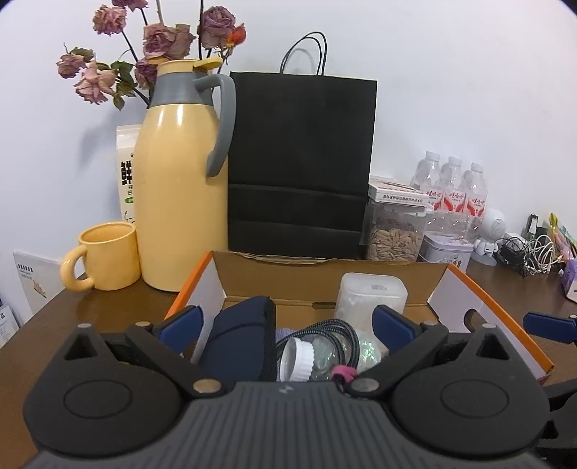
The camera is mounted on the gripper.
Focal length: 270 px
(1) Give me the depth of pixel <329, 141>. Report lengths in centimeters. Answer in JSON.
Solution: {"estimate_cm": 41.4}
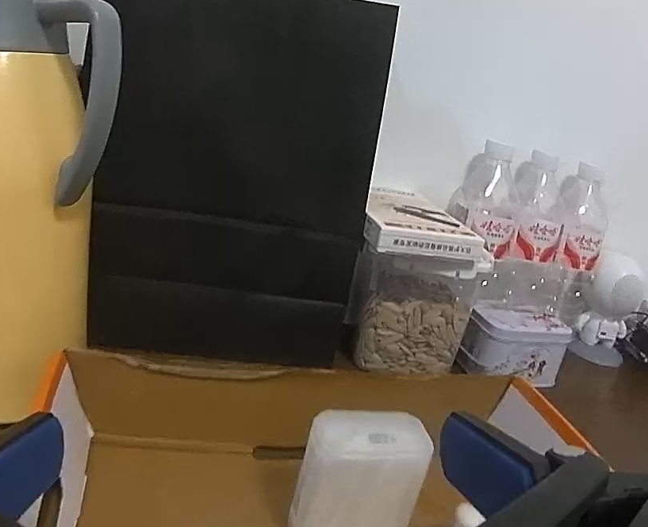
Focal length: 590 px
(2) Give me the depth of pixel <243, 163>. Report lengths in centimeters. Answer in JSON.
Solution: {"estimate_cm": 48.1}
